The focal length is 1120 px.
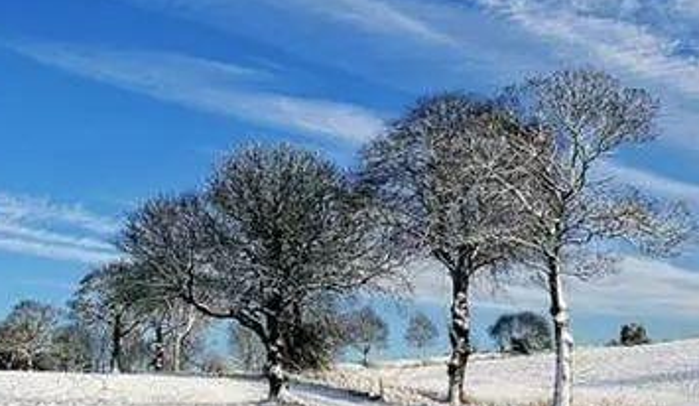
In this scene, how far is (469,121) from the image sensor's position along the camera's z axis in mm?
38720

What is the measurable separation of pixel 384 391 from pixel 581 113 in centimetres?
1962

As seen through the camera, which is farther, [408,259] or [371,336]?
[371,336]

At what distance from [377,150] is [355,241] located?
3477 mm

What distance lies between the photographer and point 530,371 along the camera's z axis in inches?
2772

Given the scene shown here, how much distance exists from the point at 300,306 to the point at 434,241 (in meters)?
8.80

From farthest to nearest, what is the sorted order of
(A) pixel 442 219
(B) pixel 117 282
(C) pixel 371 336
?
(C) pixel 371 336, (B) pixel 117 282, (A) pixel 442 219

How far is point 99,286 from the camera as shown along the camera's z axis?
7441 cm

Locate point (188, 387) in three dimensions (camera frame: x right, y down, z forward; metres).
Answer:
(-7.58, 8.66, 51.94)

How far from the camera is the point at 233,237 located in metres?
41.7

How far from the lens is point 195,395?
47.8m

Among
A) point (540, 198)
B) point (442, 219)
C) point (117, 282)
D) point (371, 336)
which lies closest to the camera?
point (540, 198)

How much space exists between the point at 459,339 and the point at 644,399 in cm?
838

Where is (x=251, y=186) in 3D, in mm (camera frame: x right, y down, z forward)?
(-3678, -625, 41585)

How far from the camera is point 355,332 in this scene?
64345mm

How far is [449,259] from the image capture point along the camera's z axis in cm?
4243

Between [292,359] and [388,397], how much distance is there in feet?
45.0

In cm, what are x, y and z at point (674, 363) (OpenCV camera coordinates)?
(1863, 926, 6592)

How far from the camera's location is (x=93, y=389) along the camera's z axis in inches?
1958

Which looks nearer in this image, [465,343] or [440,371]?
[465,343]

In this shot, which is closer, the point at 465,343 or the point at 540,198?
the point at 540,198

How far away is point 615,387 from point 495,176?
27.7 m

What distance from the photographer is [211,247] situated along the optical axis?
42086 mm
